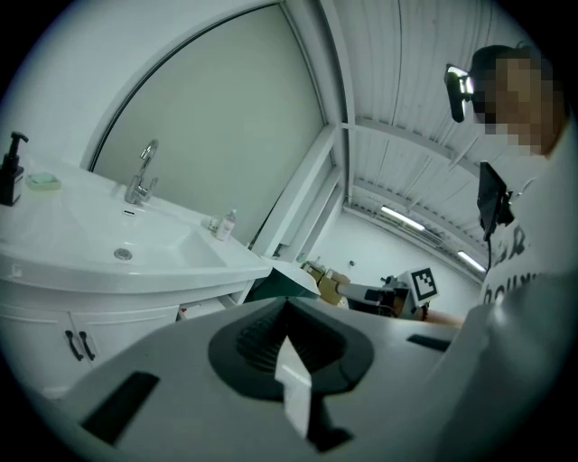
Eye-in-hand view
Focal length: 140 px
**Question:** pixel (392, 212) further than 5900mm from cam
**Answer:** no

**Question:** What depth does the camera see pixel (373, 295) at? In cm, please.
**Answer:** Around 24cm.

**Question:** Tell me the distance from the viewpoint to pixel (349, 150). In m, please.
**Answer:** Pixel (349, 150) sits about 2.05m away.

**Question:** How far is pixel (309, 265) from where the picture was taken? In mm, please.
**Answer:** 3107mm from the camera.

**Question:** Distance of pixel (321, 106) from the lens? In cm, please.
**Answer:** That's 136cm.

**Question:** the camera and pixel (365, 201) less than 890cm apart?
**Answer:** yes

